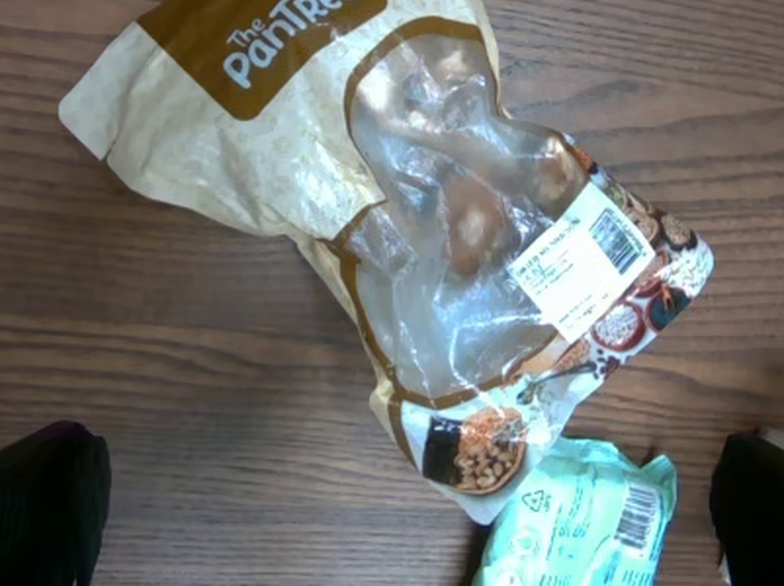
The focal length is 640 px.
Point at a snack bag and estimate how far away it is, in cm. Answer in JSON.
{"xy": [282, 106], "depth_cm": 19.9}
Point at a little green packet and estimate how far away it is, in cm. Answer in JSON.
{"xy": [579, 528], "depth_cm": 25.8}
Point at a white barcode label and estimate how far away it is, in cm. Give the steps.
Position in the image: (579, 266)
Opposite edges: (540, 307), (626, 219)
Size in the image = √((626 - 540)² + (307 - 219)²) = 123 px
Physical size ≈ 4.6 cm
Distance from the camera = focal length · physical size / size in the image = 640 · 4.6 / 123 = 23.9 cm
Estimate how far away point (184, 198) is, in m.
0.216
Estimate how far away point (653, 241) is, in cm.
24.2
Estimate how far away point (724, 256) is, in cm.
28.5
